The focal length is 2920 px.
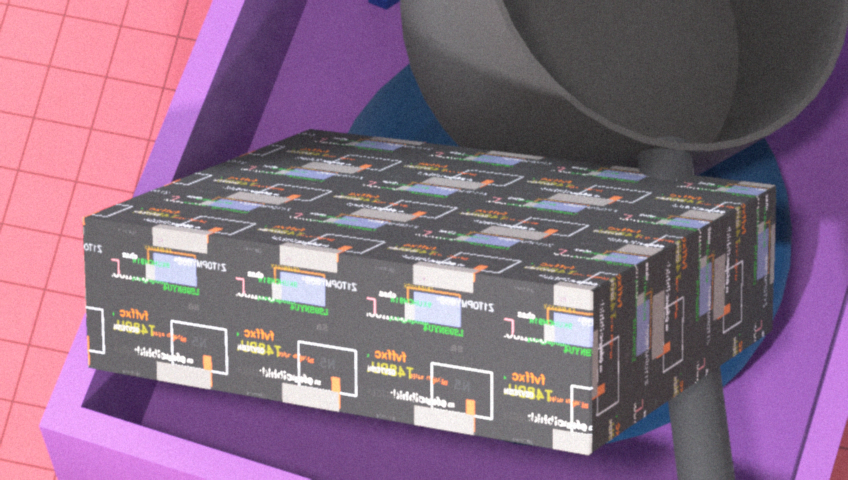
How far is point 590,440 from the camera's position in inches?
40.71

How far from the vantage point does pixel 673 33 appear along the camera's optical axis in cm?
130.1

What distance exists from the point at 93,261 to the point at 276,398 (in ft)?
0.303

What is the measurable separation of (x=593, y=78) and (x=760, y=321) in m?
0.166

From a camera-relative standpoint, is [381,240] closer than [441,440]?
Yes

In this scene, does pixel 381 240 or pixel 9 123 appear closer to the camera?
pixel 381 240

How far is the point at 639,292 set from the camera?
41.54 inches

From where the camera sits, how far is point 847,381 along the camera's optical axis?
3.776 feet

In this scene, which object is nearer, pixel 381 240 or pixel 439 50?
pixel 381 240

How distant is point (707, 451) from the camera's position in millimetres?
1119

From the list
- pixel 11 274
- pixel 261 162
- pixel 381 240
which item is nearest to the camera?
pixel 381 240

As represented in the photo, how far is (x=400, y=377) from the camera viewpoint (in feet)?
3.499

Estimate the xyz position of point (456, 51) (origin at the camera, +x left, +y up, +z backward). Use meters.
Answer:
(-0.013, 0.078, -1.209)

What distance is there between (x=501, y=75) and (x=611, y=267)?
0.163 meters

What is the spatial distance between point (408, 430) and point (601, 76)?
0.580ft

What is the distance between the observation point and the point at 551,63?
1.273 metres

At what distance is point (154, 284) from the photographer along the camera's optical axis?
1.111 m

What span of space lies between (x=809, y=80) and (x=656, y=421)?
15.9 centimetres

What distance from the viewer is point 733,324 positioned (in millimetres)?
1139

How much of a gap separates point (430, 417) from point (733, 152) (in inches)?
8.59

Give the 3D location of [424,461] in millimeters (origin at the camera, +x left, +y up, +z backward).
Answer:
(0, -96, -1261)

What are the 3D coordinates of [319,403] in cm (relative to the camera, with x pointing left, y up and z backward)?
(3.9, -6.1, -108.7)

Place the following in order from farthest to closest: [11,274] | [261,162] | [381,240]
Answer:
[11,274], [261,162], [381,240]
